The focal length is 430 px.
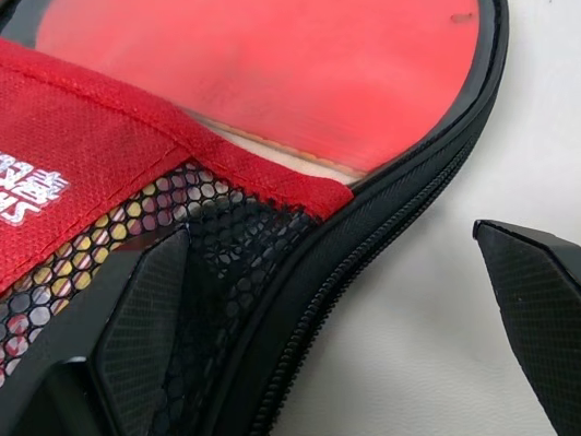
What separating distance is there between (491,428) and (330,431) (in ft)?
0.135

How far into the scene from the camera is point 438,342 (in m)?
0.118

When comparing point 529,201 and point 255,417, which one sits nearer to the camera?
point 255,417

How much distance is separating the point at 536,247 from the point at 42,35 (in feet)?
0.541

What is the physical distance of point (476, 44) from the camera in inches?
5.86

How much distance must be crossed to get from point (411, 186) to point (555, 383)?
6.3 cm

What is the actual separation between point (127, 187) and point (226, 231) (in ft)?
0.092

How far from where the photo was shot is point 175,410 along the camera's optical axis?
3.37 inches

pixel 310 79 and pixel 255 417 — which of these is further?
pixel 310 79

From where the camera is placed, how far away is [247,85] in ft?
0.452

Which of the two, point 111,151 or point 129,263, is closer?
point 129,263

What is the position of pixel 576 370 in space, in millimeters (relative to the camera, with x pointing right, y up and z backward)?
(45, -24, -68)

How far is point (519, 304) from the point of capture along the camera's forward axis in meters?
0.086

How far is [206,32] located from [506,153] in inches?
4.33

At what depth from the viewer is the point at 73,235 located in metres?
0.102

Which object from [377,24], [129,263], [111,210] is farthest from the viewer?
[377,24]

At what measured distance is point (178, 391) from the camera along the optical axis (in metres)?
0.087

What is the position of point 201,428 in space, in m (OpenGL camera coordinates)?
(-0.018, -0.042, -0.086)

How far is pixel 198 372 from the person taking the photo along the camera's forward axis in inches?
3.51

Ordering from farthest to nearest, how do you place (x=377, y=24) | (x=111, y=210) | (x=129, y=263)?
1. (x=377, y=24)
2. (x=111, y=210)
3. (x=129, y=263)

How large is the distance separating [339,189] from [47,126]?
82 millimetres

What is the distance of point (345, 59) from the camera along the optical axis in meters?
0.142

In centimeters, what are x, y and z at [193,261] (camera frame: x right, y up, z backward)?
(-2.2, -1.0, -9.8)
